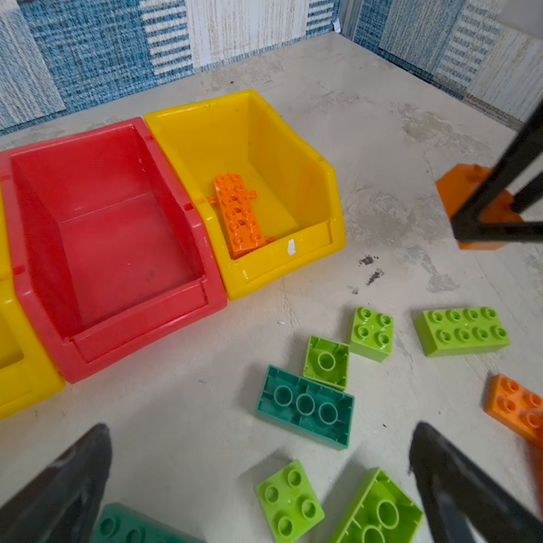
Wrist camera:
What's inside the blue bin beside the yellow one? The bin is red, and it's empty.
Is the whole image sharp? No, the dark gripper fingers at the bottom are blurry, while the bricks and bins are fairly clear.
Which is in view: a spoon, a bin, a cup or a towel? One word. Bin
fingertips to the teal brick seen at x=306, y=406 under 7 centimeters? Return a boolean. false
